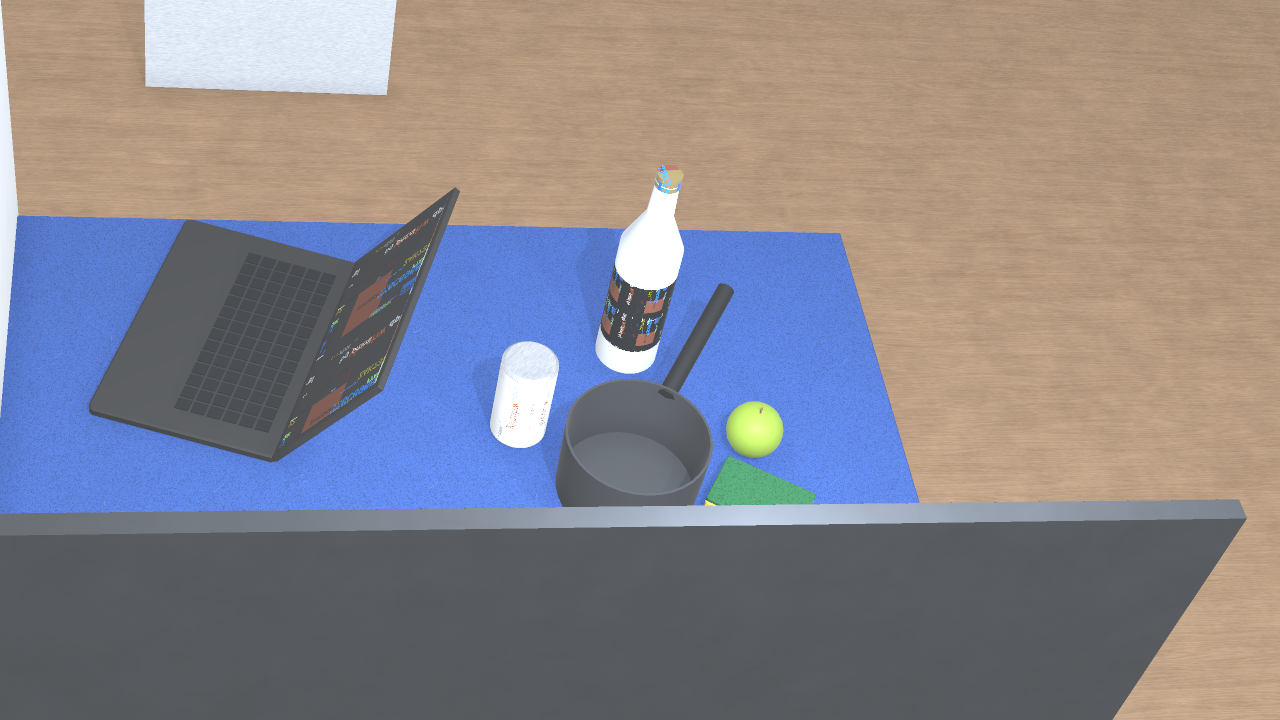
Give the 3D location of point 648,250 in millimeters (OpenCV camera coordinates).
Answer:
(10, -126, 2260)

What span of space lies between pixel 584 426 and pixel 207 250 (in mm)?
522

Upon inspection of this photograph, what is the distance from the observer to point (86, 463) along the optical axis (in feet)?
7.137

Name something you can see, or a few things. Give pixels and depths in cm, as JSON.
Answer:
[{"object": "laptop", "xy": [266, 336], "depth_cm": 232.6}, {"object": "can", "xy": [524, 394], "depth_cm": 222.1}]

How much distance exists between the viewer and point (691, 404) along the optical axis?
7.422ft

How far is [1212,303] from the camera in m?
3.783

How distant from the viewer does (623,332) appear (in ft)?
7.723

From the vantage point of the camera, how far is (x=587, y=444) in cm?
231.4

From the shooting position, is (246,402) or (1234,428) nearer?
(246,402)

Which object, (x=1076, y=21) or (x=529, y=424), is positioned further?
(x=1076, y=21)

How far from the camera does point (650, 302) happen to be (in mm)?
2313

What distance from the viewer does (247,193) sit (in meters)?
3.525

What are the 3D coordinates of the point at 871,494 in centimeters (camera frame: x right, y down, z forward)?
(27.7, 16.1, 234.5)

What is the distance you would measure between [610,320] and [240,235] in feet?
1.566

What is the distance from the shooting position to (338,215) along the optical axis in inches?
138.93

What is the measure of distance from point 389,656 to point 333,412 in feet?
1.890

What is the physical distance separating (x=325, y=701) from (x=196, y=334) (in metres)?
0.775

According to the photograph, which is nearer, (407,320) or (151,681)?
(151,681)
